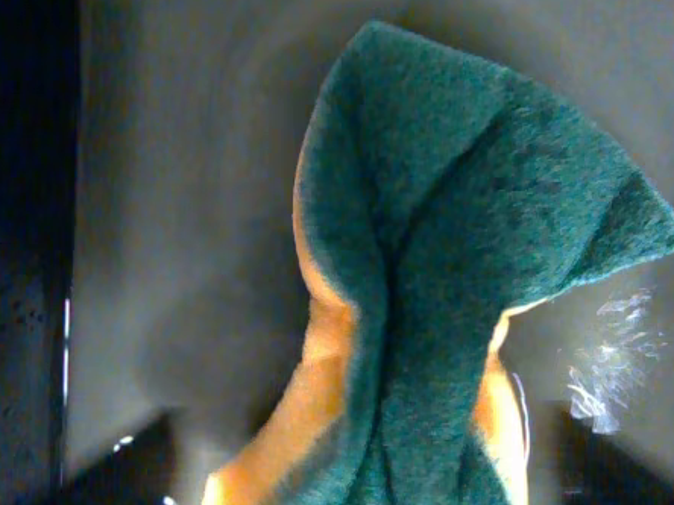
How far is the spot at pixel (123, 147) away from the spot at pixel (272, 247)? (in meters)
As the crow flies, the spot at pixel (123, 147) to the spot at pixel (272, 247) is 0.042 m.
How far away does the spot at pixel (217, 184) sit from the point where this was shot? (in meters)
Measured from the camera, the spot at pixel (217, 184) is 0.118 m away.
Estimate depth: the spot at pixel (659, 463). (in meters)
From the lens, the spot at pixel (659, 463) is about 0.119 m away.
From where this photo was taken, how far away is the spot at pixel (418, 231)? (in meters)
The spot at pixel (418, 231) appears at a camera distance of 0.095 m.
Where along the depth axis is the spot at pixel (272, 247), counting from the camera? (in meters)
The camera sees the spot at pixel (272, 247) at a depth of 0.120 m.
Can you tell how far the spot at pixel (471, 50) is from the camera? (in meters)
From where the picture was taken, the spot at pixel (471, 50) is about 0.103 m away.
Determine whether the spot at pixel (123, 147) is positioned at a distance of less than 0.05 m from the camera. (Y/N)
N
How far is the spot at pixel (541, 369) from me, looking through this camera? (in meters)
Measured from the camera, the spot at pixel (541, 369) is 0.117 m away.
